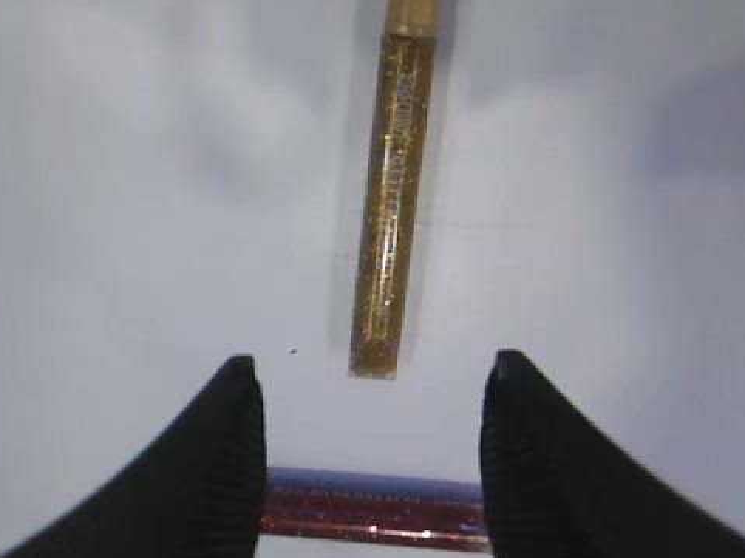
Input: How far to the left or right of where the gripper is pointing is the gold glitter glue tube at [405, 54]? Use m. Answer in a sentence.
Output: Lining my fingers up with the gold glitter glue tube at [405, 54] takes a sideways move of 0.011 metres to the right.
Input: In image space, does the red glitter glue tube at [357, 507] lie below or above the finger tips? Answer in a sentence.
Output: In the picture, the red glitter glue tube at [357, 507] is below the finger tips.
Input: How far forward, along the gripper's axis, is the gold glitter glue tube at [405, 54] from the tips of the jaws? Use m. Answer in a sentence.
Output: Projected onto the approach axis, the distance from the fingertips to the gold glitter glue tube at [405, 54] comes to 0.087 metres.
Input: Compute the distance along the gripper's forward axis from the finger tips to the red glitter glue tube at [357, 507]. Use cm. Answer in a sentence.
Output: Measured along the approach axis, the fingertips are short of the red glitter glue tube at [357, 507] by 7.4 centimetres.
